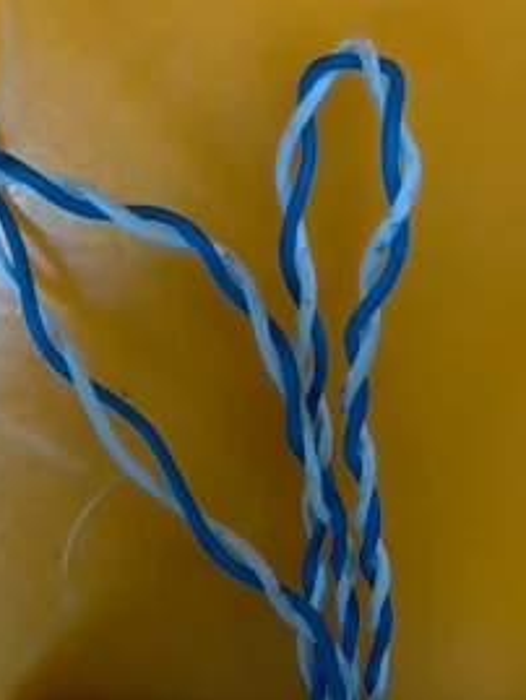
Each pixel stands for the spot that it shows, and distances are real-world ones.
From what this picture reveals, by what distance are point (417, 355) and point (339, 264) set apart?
0.034 feet

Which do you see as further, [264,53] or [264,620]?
[264,620]

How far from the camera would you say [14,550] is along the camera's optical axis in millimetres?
98

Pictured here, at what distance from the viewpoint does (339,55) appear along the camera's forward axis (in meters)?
0.075

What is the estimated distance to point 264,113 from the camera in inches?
3.07

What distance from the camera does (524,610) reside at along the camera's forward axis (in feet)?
0.313

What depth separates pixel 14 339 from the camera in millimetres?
88

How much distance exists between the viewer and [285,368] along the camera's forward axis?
0.274 feet

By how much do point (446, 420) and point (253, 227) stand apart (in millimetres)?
23

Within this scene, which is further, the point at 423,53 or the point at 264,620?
the point at 264,620

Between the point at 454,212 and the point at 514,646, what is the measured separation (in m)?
0.043

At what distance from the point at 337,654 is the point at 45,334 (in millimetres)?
39

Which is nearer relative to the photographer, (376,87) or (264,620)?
(376,87)

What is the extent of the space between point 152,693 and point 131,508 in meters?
0.021

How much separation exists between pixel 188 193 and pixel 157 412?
20 millimetres

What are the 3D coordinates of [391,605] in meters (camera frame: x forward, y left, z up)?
(0.096, -0.012, -0.023)

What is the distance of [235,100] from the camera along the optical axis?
0.078 meters

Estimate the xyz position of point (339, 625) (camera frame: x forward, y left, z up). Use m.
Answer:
(0.095, -0.007, -0.025)

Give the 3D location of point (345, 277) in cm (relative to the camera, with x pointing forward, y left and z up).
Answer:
(8.3, -0.7, 0.6)

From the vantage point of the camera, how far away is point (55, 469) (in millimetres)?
94

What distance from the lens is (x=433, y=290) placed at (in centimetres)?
8.3
